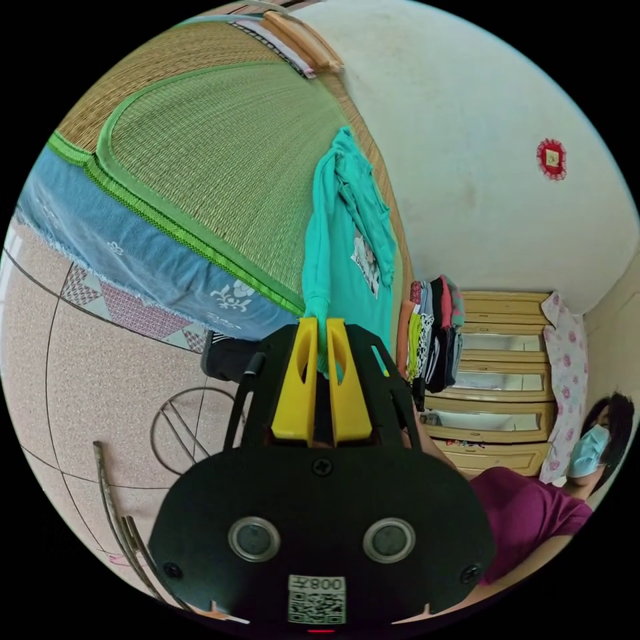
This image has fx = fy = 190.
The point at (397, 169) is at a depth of 110.0cm.
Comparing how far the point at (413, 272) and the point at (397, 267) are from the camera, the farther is the point at (413, 272).
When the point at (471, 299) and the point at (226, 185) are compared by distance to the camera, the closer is the point at (226, 185).
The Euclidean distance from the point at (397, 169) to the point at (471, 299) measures 208.1cm.
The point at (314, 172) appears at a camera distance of 44.0cm.
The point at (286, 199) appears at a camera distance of 35.8cm.
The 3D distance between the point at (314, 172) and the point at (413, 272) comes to 219.6cm.
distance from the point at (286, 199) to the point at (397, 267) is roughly 121.4cm
